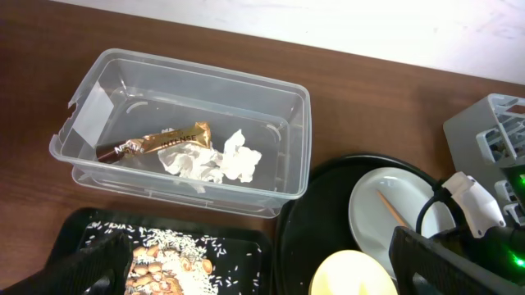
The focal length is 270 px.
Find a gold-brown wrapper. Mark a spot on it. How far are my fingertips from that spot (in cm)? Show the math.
Where the fingertips would meet: pixel (260, 242), depth ~ 9.5 cm
Gold-brown wrapper: pixel (195, 134), depth ~ 40.5 cm
Ahead = object depth - fingertip depth = 40.5 - 9.5 = 31.0 cm
Right of the fingertips ~ -10.1 cm
Down from the fingertips ~ -5.4 cm
Total distance = sqrt(ahead**2 + right**2 + down**2) = sqrt(31.0**2 + (-10.1)**2 + (-5.4)**2) = 33.0 cm
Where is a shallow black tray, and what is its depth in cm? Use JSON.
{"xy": [241, 241], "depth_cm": 39.4}
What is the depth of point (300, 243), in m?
0.407
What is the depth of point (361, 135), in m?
0.529
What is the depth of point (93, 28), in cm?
54.3
